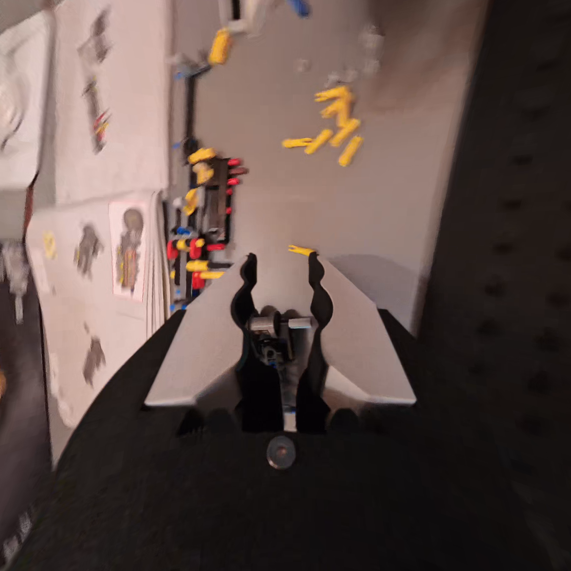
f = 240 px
distance from camera to the small dark gear-and-axle assembly @ x=275, y=333?
A. 29.8 cm
B. 16.9 cm
B. 16.9 cm
What is the true 3D distance from pixel x=24, y=104 to the small dark gear-and-axle assembly @ x=275, y=333?
A. 391.2 cm
B. 98.2 cm
C. 196.0 cm
D. 49.2 cm
D. 49.2 cm
How far from the camera would you say pixel x=24, y=104 is?
A. 33.7 cm
B. 15.5 cm
A. 33.7 cm
Order pixel x=442, y=223 and pixel x=281, y=4 by distance to the camera: which is closest?
A. pixel x=442, y=223
B. pixel x=281, y=4
A. pixel x=442, y=223
